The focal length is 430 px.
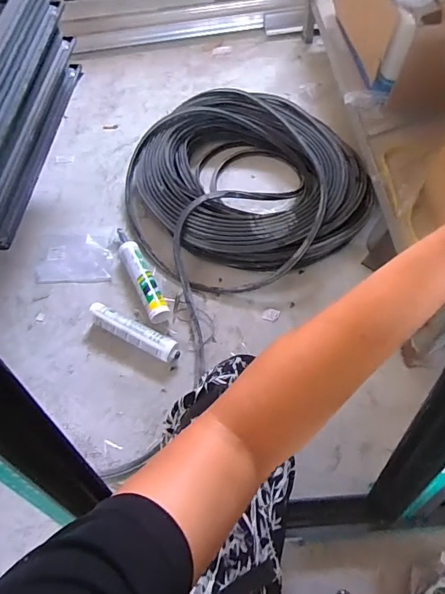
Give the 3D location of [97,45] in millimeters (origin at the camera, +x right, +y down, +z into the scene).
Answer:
(-449, -902, 1536)

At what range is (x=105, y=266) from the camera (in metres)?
1.09

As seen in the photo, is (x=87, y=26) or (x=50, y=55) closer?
(x=50, y=55)

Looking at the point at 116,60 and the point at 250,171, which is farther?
the point at 116,60

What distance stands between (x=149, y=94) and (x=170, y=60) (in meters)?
0.21

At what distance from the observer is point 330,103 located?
1321 mm

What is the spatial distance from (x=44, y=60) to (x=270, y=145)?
58.9 centimetres

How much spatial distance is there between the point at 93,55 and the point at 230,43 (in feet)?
1.59

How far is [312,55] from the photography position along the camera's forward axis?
1427mm

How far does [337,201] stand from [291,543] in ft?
2.43

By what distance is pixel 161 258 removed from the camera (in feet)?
3.56

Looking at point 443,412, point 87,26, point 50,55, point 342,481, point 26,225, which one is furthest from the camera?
point 87,26

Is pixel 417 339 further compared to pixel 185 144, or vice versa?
pixel 185 144

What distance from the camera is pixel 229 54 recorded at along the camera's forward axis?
57.92 inches

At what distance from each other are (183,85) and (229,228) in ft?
2.21

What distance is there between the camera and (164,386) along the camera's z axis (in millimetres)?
944

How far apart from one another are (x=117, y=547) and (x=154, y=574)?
0.03 m

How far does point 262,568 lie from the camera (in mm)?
522

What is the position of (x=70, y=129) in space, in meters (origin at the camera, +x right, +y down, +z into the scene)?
(-0.461, -0.507, 1.297)

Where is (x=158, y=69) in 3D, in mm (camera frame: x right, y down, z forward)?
(-219, -778, 1463)

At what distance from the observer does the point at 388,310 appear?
1.053 ft

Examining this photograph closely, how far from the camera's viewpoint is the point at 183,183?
43.95 inches

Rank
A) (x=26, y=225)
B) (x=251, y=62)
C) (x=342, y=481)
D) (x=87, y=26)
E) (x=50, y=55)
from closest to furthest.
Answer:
(x=342, y=481)
(x=50, y=55)
(x=26, y=225)
(x=251, y=62)
(x=87, y=26)
